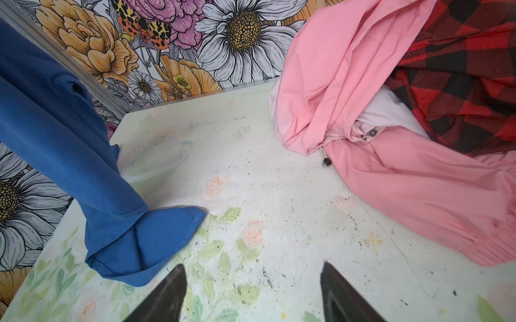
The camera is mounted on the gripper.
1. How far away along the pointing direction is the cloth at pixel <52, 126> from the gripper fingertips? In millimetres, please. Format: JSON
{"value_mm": 177}
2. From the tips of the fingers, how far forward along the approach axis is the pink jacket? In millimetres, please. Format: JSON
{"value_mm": 124}
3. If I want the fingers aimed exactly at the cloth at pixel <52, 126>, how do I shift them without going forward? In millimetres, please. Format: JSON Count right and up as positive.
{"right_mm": -259, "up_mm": 29}
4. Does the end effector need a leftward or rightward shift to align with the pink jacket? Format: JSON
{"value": "right"}
